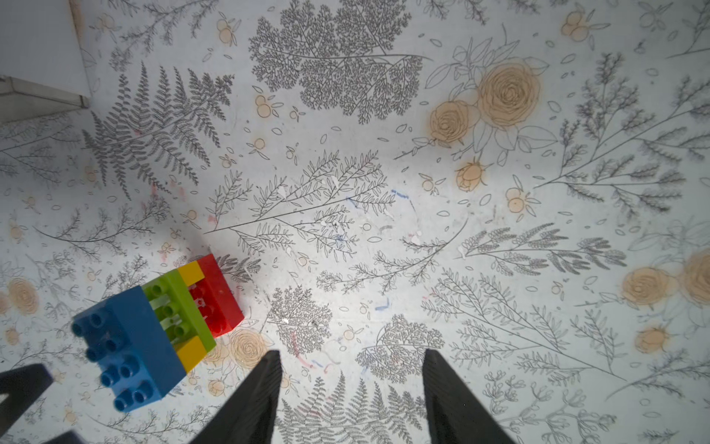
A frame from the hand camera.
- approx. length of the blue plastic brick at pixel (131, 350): 6.2 cm
